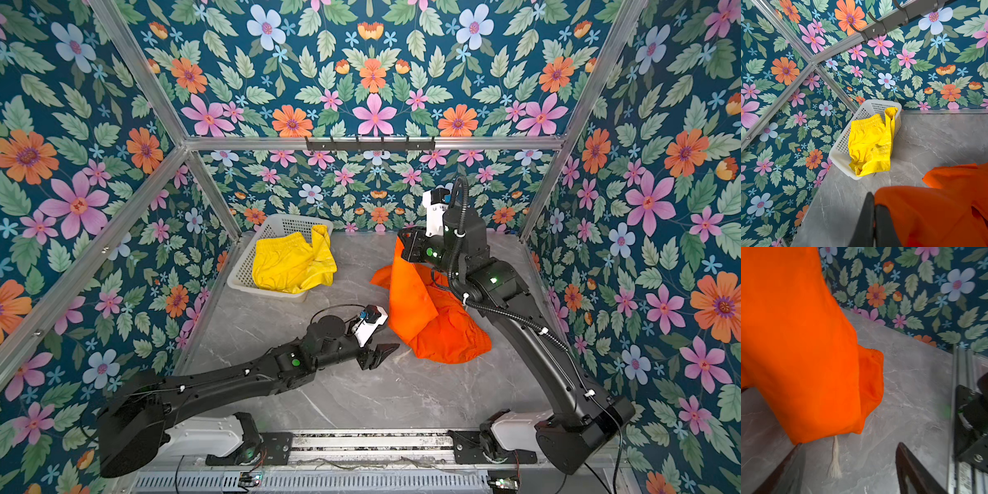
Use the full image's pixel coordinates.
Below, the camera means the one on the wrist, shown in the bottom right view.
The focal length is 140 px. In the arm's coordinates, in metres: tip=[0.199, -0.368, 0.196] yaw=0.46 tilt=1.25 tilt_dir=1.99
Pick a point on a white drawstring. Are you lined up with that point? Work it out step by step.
White drawstring: pixel (835, 460)
Going straight down, the gripper lands at: (836, 490)
Error right in the image ~ -0.005 m
Error up in the image ~ 0.040 m
Image right, in the arm's axes = (cos(yaw), sin(yaw)) = (cos(0.46), sin(0.46)) = (0.896, 0.444)
Image up, in the arm's axes = (-sin(yaw), cos(yaw)) = (-0.444, 0.896)
Move = error right * image right + error up * image up = -0.005 * (0.896, 0.444) + 0.040 * (-0.444, 0.896) = (-0.022, 0.034) m
Goal = tip + move = (0.199, -0.368) + (-0.022, 0.034) = (0.177, -0.334) m
Distance to move = sqrt((-0.022)**2 + 0.034**2) = 0.040 m
Lined up (within 0.02 m)? 0.040 >= 0.02, so no
